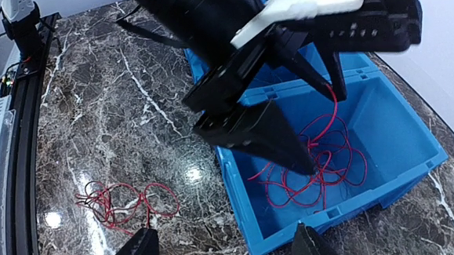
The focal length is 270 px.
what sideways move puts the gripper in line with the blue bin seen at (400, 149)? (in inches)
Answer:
9.0 to the right
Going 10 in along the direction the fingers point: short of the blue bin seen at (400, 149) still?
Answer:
No.
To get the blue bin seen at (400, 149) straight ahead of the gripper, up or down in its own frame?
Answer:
down
